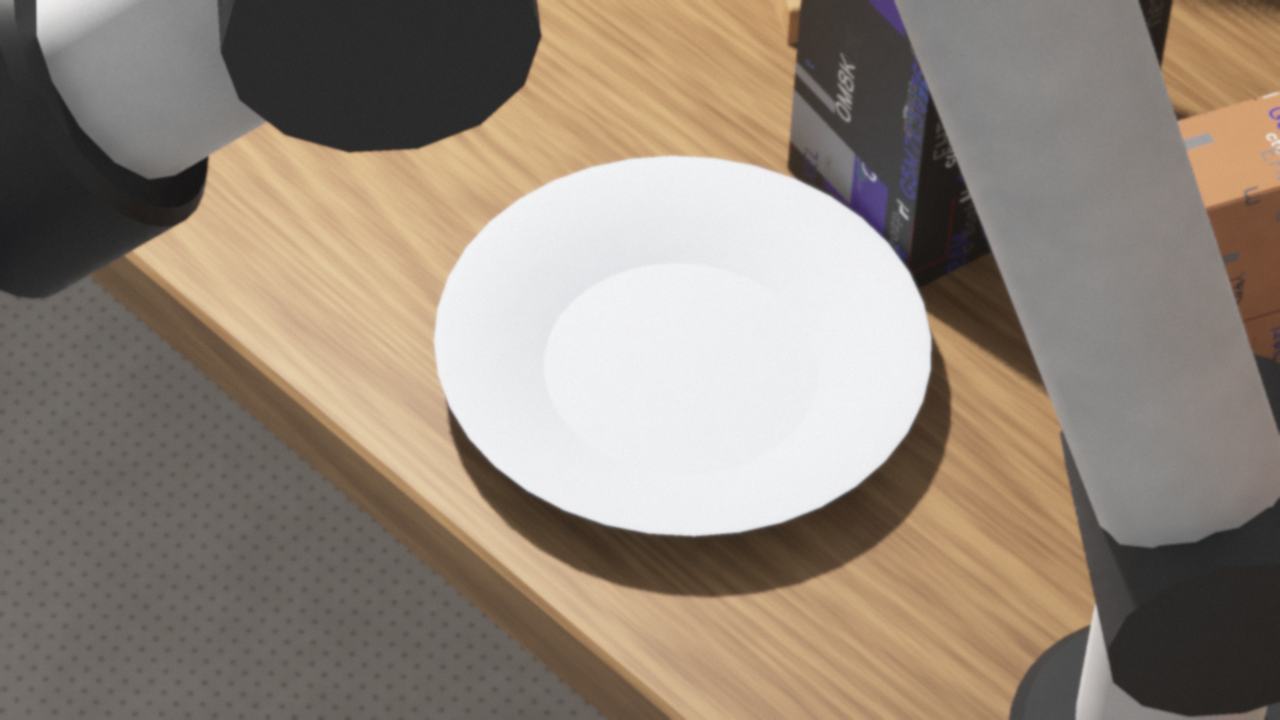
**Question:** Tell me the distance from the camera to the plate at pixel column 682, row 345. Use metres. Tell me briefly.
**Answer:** Roughly 1.27 m from the viewpoint.

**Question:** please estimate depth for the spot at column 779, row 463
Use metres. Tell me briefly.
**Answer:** 1.24 m.

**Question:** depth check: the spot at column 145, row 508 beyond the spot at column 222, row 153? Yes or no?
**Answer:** yes

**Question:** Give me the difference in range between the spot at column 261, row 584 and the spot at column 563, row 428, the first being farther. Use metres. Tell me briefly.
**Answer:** My estimate is 0.82 m.

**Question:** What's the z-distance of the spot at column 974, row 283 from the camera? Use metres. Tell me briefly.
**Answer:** 1.30 m from the camera.

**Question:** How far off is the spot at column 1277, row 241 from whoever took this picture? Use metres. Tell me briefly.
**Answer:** 1.21 m or so.

